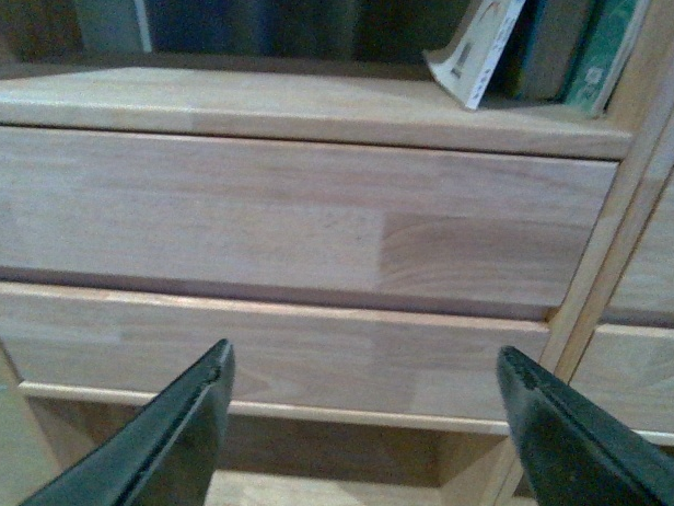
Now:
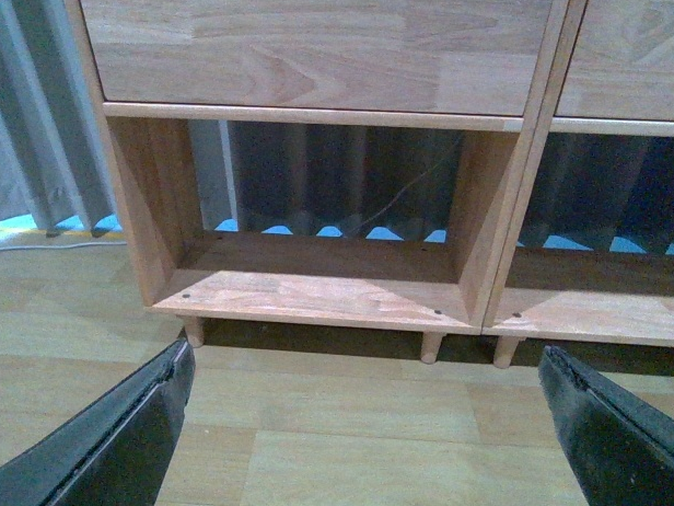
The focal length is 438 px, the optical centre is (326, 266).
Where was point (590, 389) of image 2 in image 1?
on the gripper
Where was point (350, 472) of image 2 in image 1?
out of view
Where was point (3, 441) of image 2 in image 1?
out of view
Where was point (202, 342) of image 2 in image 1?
hidden
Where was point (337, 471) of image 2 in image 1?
out of view
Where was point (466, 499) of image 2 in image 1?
out of view
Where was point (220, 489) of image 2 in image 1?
out of view
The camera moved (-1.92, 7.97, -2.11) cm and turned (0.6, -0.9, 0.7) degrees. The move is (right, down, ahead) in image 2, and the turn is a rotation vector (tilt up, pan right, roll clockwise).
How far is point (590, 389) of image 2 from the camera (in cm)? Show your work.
Same point in image 1: it moves with the camera, so can't triangulate
Depth by eye ~ 8.5 cm
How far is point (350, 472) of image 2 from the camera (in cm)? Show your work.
Same point in image 1: out of view, so can't triangulate
Depth by eye ~ 64.7 cm
